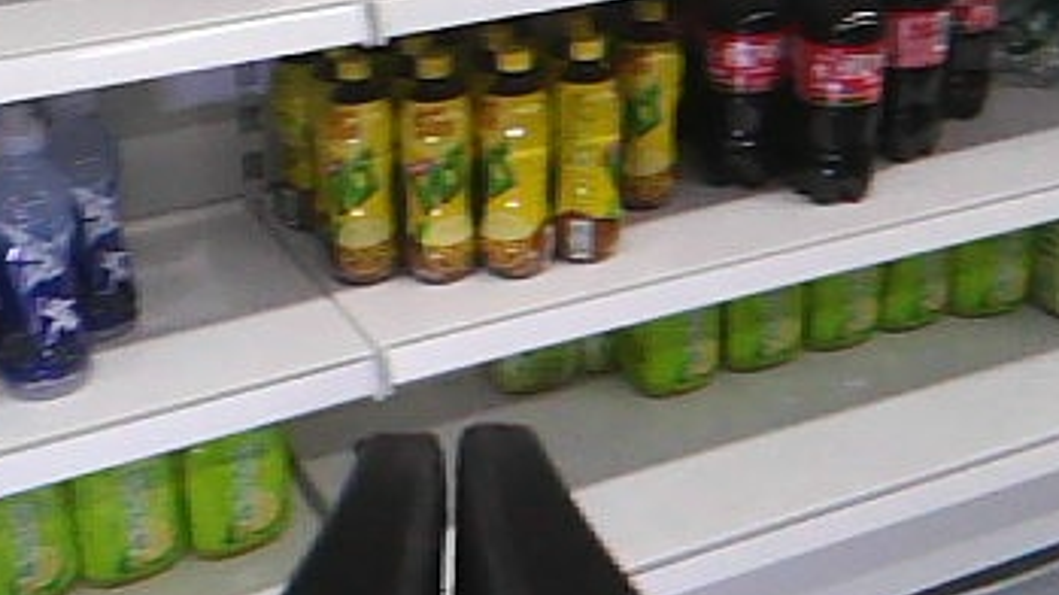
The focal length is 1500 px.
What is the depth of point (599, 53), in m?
1.32
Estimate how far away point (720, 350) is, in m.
1.65
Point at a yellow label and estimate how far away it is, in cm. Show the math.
Position in the image: (584, 107)
Edges: (588, 83), (588, 214)
Span in the image = 214 - 83 = 131 px
Actual span ≈ 12.0 cm
Distance from the camera = focal length * actual span / span in the image = 1500 * 12.0 / 131 = 137.4 cm
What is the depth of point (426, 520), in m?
0.10
